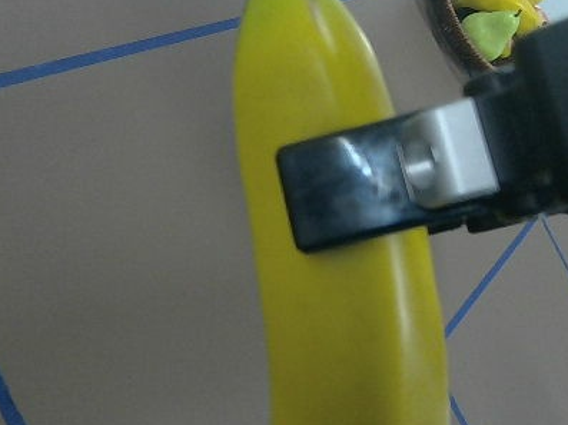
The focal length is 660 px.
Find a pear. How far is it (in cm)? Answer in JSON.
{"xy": [488, 29], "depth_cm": 96.5}
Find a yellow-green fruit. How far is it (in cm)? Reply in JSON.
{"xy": [351, 312], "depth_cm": 13.3}
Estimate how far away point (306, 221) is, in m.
0.126
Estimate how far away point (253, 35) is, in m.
0.149
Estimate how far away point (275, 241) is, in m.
0.139
